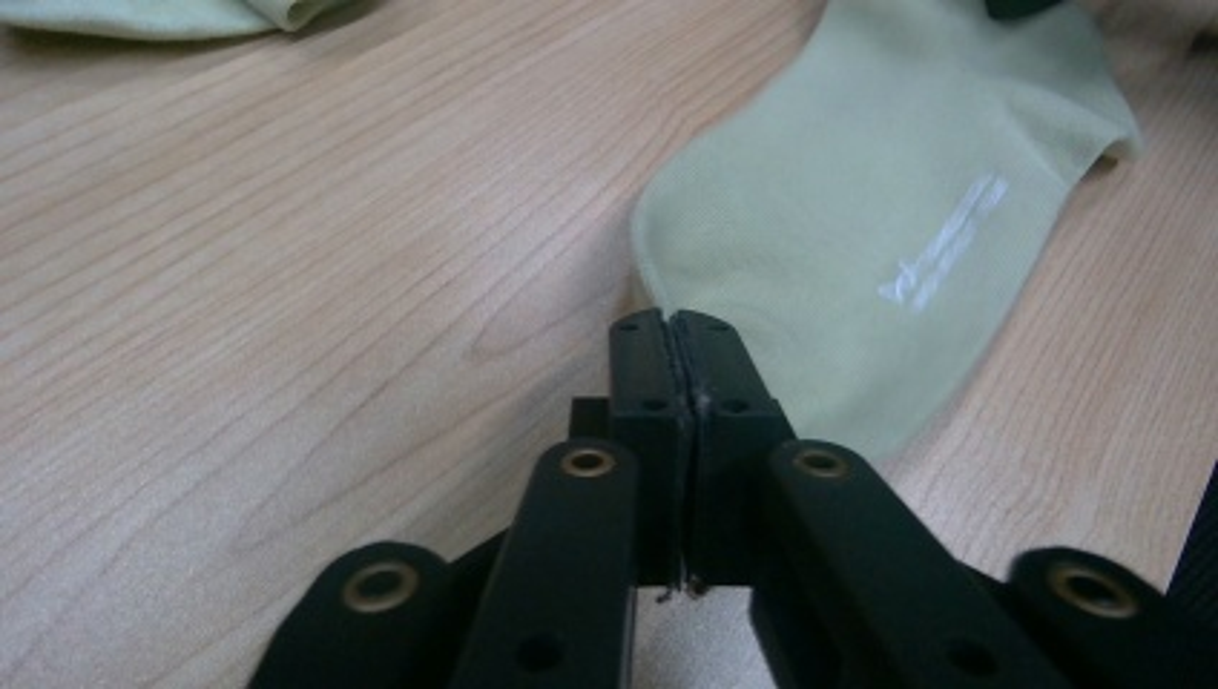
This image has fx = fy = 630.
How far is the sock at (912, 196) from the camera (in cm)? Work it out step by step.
Physical size: about 8.1 cm
Edges: (779, 76), (1017, 292)
Size in pixels = sqrt((1017 - 779)^2 + (292 - 76)^2) = 321 px
Depth = focal length * physical size / size in pixels = 630 * 8.1 / 321 = 15.9 cm
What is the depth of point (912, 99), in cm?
16.9
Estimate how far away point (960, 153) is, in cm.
16.1
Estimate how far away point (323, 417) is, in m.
0.11
